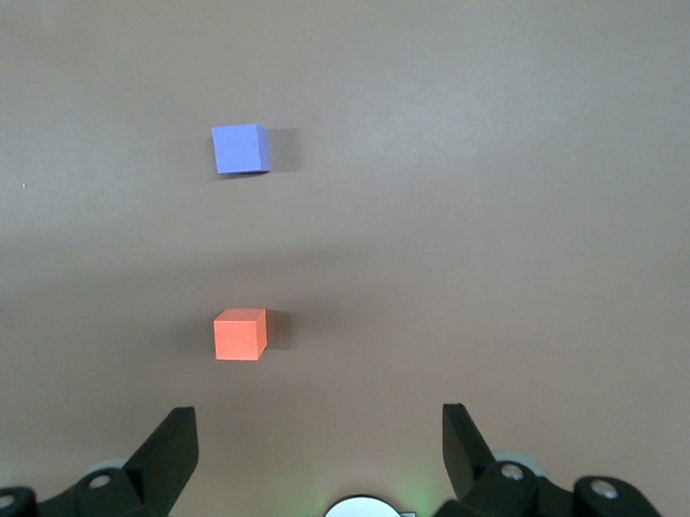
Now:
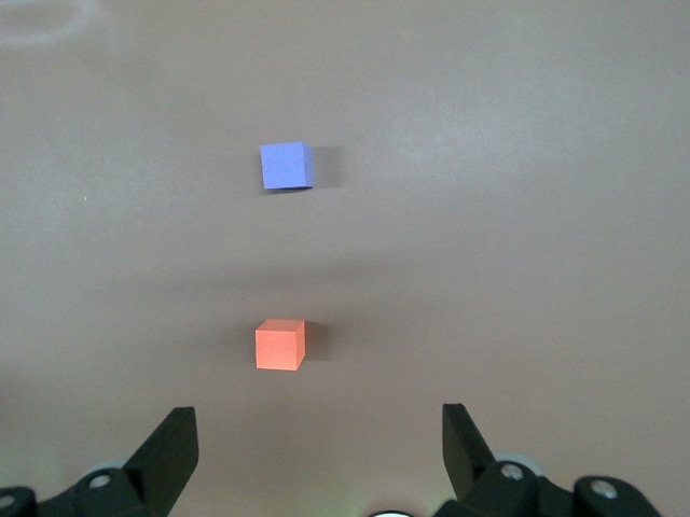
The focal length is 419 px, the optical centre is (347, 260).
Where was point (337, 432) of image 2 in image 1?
[302, 420]
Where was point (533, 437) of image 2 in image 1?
[494, 416]
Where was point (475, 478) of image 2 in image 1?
on the gripper
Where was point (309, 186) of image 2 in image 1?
[266, 171]
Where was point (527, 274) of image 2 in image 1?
[487, 256]
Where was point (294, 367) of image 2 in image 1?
[256, 357]
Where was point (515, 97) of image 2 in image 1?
[474, 78]
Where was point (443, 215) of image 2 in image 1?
[403, 199]
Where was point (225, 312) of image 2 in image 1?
[182, 303]
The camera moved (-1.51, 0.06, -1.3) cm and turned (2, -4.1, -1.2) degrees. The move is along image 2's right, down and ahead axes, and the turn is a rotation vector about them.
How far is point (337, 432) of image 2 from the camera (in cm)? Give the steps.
Same point in image 1: (302, 420)
Lens distortion: small
Without the rotation = (302, 420) rotated by (-2, 4.1, 1.2) degrees = (328, 435)
Shift in x = 328 - 337 = -9 px, too small to triangulate
Depth by eye ~ 69.4 cm
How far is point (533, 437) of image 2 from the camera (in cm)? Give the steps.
Same point in image 1: (494, 416)
Lens distortion: small
Without the rotation = (494, 416) rotated by (-2, 4.1, 1.2) degrees = (527, 441)
Shift in x = 527 - 533 = -6 px, too small to triangulate
Depth by eye ~ 65.5 cm
